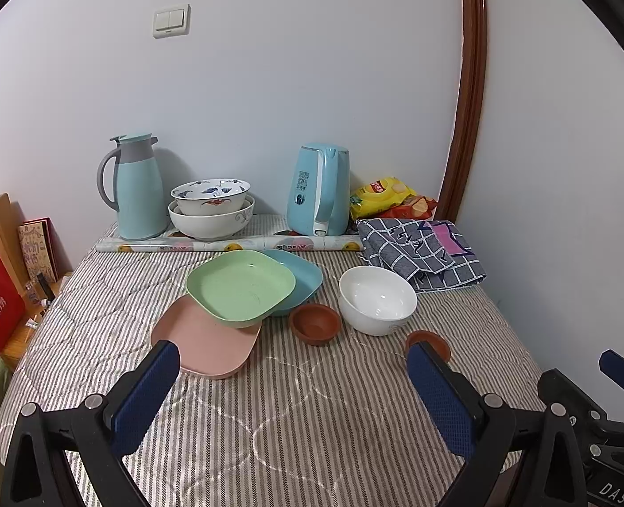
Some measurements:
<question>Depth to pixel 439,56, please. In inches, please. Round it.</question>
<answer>About 22in.</answer>
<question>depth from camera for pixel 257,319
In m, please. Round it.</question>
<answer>About 0.33m.</answer>
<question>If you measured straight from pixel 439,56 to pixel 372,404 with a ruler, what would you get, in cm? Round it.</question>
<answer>About 85cm.</answer>
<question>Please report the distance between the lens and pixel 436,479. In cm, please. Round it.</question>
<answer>About 20cm.</answer>
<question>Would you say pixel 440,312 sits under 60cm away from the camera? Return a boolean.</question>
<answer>True</answer>
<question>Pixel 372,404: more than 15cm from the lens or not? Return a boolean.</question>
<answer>True</answer>
